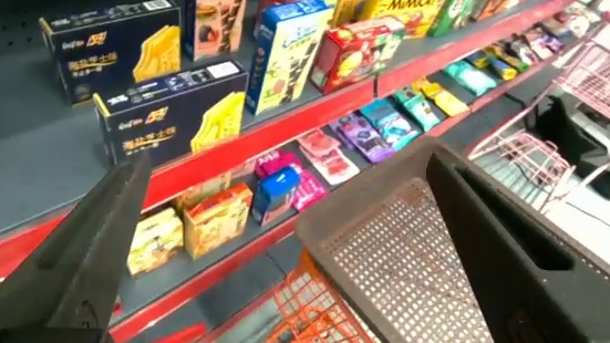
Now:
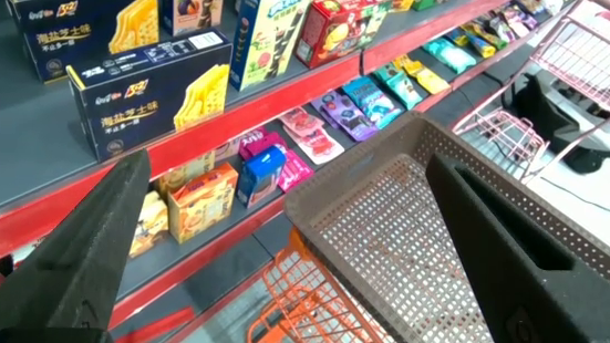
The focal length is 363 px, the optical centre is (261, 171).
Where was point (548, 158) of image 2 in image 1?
[574, 183]
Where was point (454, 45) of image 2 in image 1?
[473, 68]
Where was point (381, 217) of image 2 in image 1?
[392, 241]
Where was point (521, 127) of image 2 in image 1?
[545, 150]
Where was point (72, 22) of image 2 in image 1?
[101, 51]
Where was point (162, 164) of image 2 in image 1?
[179, 183]
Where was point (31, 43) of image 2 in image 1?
[63, 70]
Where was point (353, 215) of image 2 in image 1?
[365, 238]
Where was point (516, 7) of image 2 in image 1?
[539, 29]
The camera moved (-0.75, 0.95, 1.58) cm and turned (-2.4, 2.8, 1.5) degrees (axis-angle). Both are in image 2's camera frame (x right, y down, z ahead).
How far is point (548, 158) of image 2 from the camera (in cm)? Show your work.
In image 1: (574, 183)
Lens distortion: too large to triangulate
Depth by eye ≈ 194.6 cm
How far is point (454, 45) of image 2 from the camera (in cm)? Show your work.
In image 1: (473, 68)
Lens distortion: small
Corrected for the turn = (473, 68) rotated by (2.4, -2.8, -1.5) degrees = (450, 49)
Disparity in x = 450 − 454 = -4 px, too small to triangulate
Depth by eye ≈ 152.3 cm
